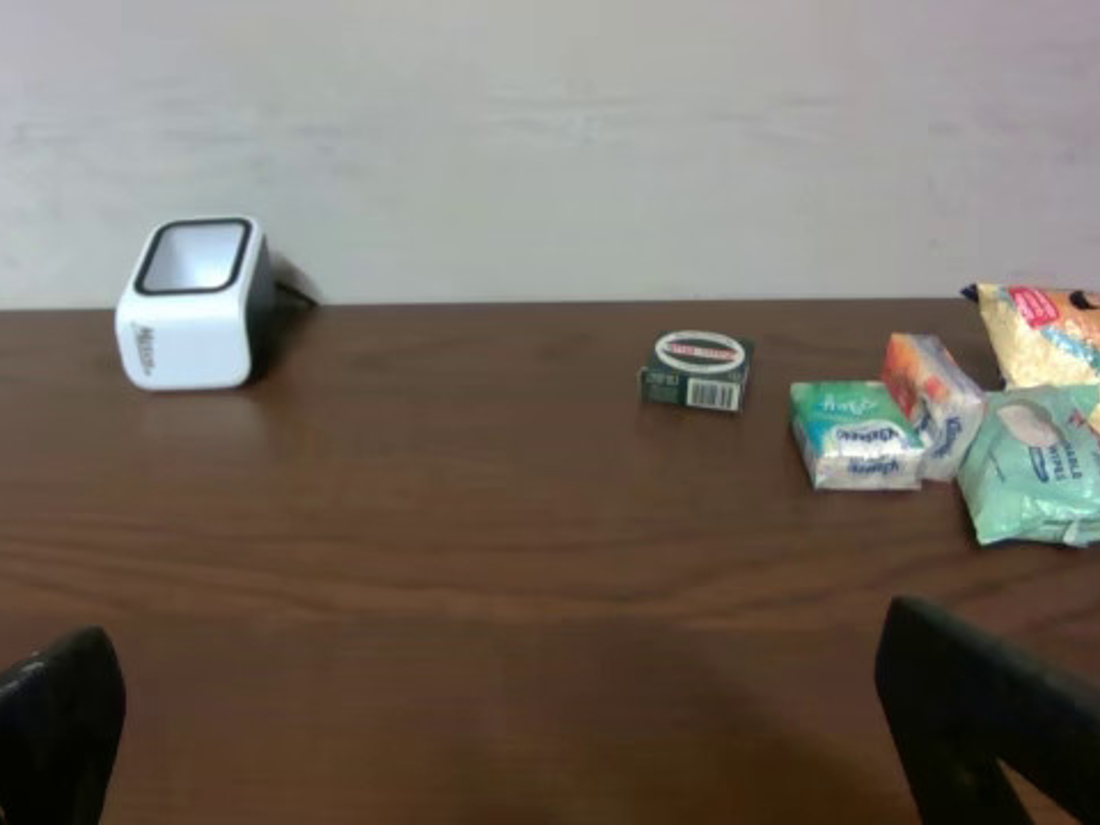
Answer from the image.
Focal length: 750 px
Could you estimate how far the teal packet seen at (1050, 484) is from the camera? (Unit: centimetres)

about 34.0 cm

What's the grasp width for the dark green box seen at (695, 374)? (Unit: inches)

about 2.4 in

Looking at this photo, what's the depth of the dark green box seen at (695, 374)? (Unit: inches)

about 17.8 in

